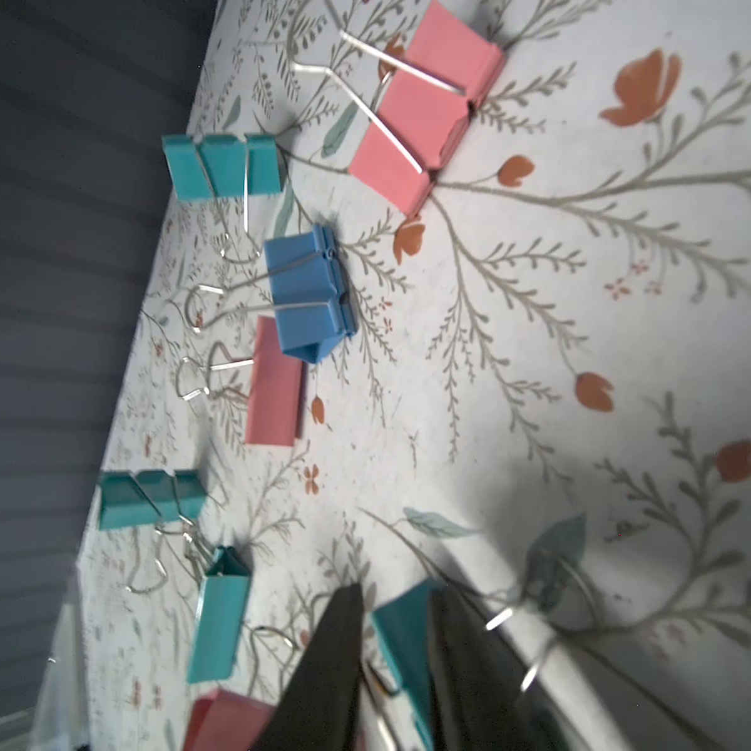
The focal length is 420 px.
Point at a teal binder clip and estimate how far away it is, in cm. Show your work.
Position in the image: (226, 580)
Edges: (197, 612), (241, 621)
Span in pixels = √((241 − 197)² + (621 − 612)²) = 45 px
True span ≈ 2.0 cm
Distance from the camera = focal length × true span ÷ span in pixels = 420 × 2.0 ÷ 45 = 18.7 cm
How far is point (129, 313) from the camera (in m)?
0.432
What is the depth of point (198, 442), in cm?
26.3
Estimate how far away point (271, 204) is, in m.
0.222
